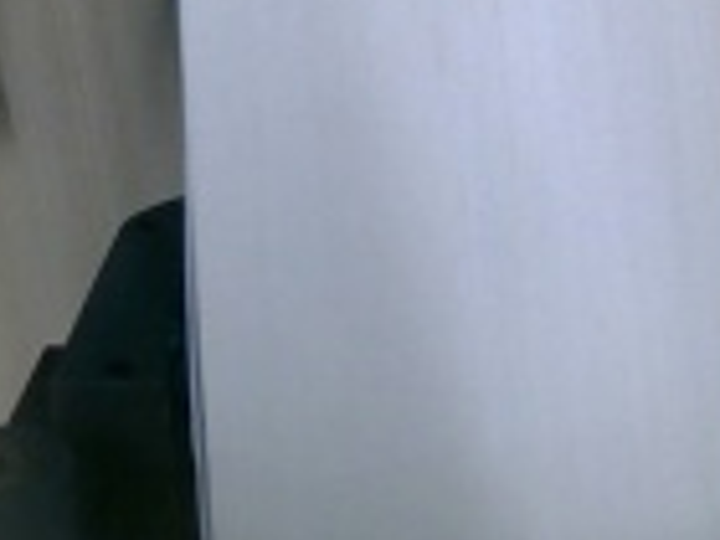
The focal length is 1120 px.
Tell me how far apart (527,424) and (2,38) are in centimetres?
28.0

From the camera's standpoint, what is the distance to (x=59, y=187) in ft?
1.010

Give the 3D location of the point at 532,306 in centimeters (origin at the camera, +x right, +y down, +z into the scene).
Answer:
(1.1, 0.2, 6.9)

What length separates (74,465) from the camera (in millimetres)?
76

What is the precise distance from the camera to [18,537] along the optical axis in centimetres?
6.8

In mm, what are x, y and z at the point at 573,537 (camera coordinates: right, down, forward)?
(13, 16, 69)

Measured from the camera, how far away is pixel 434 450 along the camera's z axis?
0.069 meters

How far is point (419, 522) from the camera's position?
0.227ft

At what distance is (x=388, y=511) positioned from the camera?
69 mm

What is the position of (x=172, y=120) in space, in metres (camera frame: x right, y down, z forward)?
(-0.053, -0.042, 0.313)

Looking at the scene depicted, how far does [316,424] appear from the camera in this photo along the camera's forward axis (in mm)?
70

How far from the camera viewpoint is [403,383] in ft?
0.228

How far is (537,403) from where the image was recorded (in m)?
0.069
